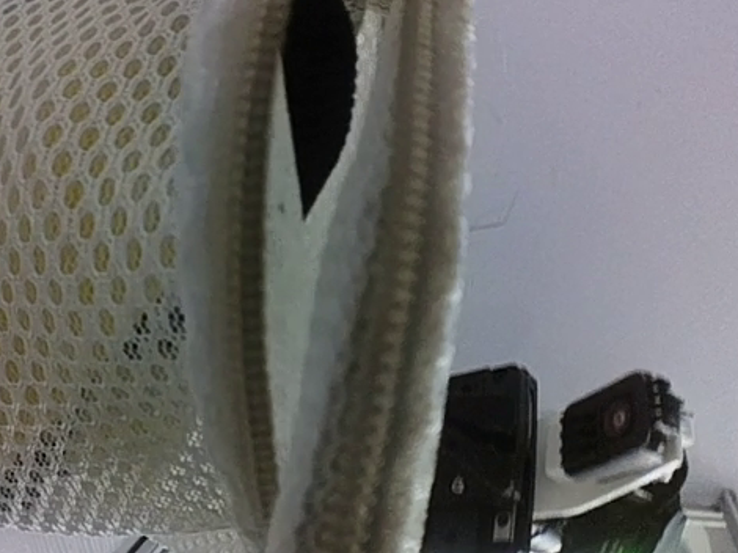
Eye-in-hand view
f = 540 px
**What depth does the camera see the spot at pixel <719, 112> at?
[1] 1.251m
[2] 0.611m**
[2] 0.611m

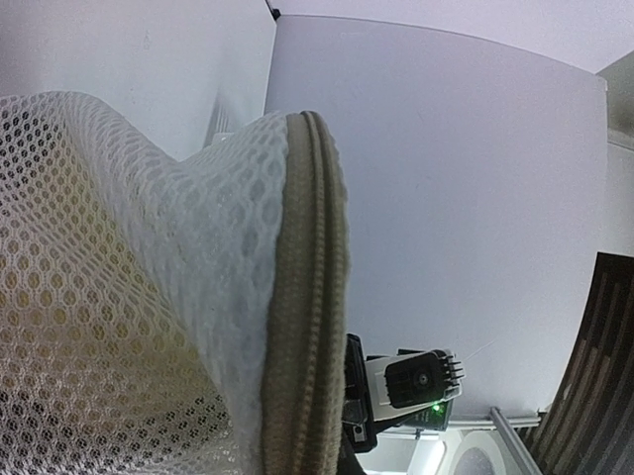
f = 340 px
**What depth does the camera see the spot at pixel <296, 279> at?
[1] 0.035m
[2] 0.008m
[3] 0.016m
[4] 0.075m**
[4] 0.075m

